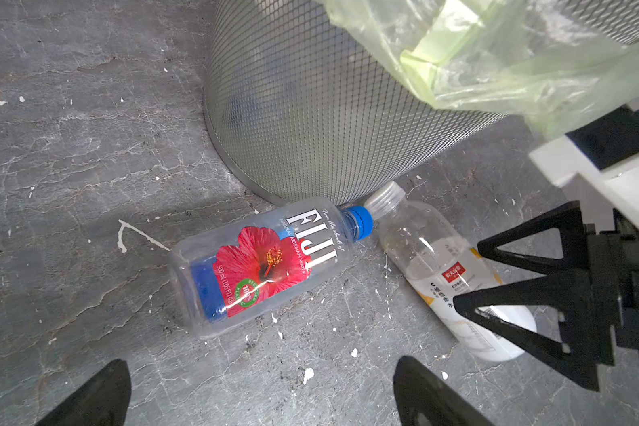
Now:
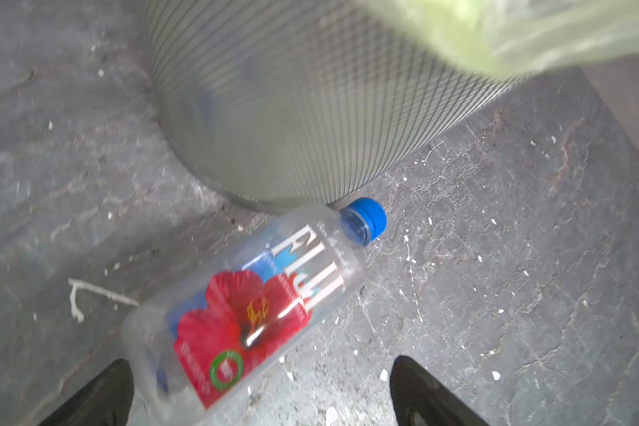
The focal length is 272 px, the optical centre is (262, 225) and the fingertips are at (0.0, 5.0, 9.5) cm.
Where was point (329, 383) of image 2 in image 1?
[310, 348]
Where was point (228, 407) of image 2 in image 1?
[228, 346]
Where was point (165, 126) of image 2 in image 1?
[209, 120]
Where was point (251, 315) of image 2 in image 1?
[268, 259]
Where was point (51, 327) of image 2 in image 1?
[100, 251]
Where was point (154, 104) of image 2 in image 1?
[203, 102]
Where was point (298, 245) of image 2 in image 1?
[307, 220]
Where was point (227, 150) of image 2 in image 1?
[261, 145]
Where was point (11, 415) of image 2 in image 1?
[60, 311]
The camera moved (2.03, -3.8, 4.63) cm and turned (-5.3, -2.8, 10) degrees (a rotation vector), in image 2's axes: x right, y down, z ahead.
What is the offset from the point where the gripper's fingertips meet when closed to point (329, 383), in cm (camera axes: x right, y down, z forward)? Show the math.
In image 1: (310, 348)
Lens distortion: small
Corrected for the turn = (310, 348) rotated by (5.3, 2.8, -10) degrees = (340, 309)
Parallax in y = 309 - 383 = -74 px
Pixels from centre = 309 - 225 = 84 px
Depth = (focal length * move down - pixels from centre * move ahead) / parallax = (272 * (-3.8) - 84 * 4.63) / (-74) = (-1033.6 - 388.92) / (-74) = -1422.52 / (-74) = 19.2 cm
Right of the camera ~ 4.7 cm
Down from the camera ~ 10.5 cm
From the fingertips = (right, down, depth) - fingertips = (4.7, 10.5, 19.2) - (0.0, 5.0, 9.5) = (4.7, 5.5, 9.7) cm
Is that point where the fingertips would close? no
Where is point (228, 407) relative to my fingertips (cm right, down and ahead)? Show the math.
In image 1: (228, 346)
Lens distortion: small
Corrected for the turn = (228, 346) rotated by (5.3, 2.8, -10) degrees = (261, 319)
Parallax in y = 319 - 407 = -88 px
Pixels from centre = 319 - 225 = 94 px
Depth = (focal length * move down - pixels from centre * move ahead) / parallax = (272 * (-3.8) - 94 * 4.63) / (-88) = (-1033.6 - 435.22) / (-88) = -1468.82 / (-88) = 16.7 cm
Right of the camera ~ -2.1 cm
Down from the camera ~ 10.5 cm
From the fingertips = (right, down, depth) - fingertips = (-2.1, 10.5, 16.7) - (0.0, 5.0, 9.5) = (-2.1, 5.5, 7.2) cm
Is that point where the fingertips would close? no
